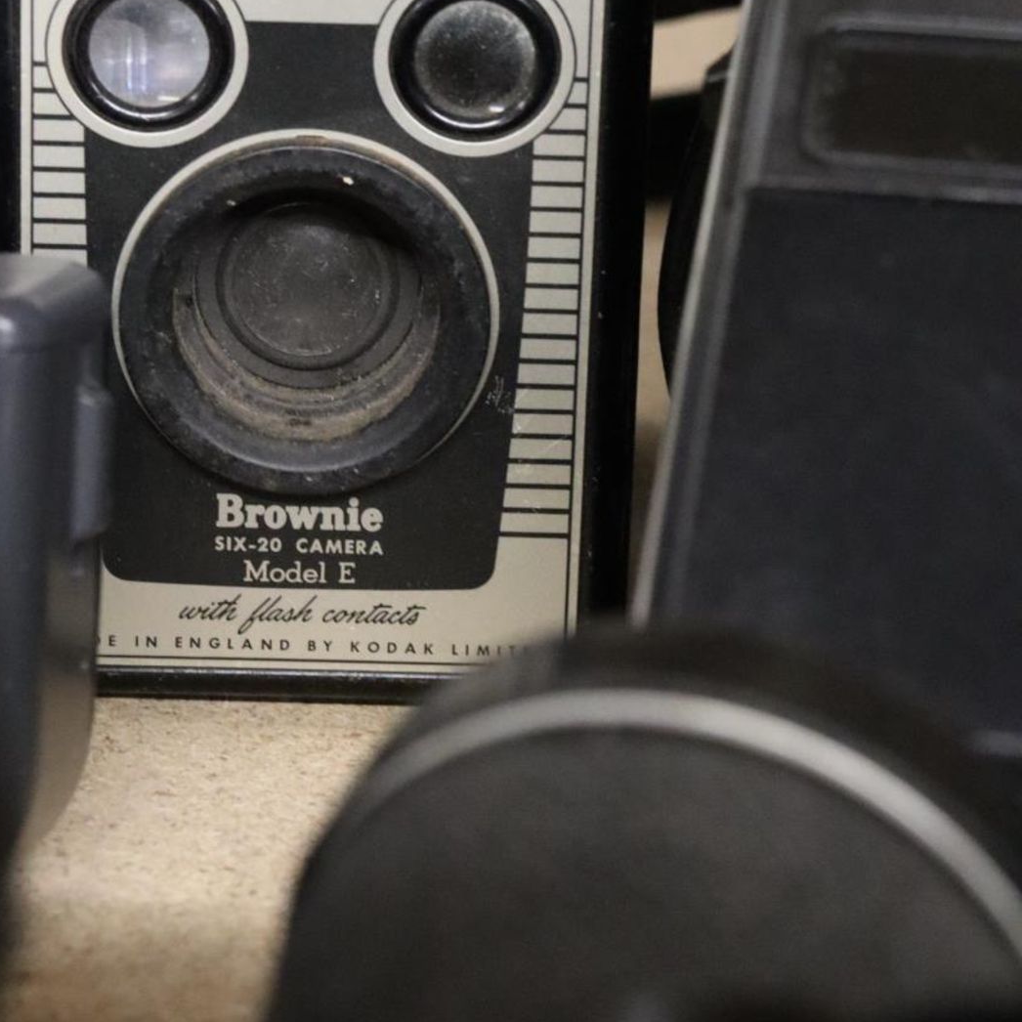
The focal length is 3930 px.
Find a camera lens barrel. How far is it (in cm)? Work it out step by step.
Location: (306, 314)
Opposite edges: (115, 298), (493, 324)
Apparent size = sqrt((493 - 115)**2 + (324 - 298)**2) = 379 px
Actual size ~ 4.7 cm
Distance from the camera = focal length * actual size / apparent size = 3930 * 4.7 / 379 = 48.7 cm
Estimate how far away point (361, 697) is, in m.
0.505
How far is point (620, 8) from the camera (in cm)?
47.5
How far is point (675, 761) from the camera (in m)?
0.342
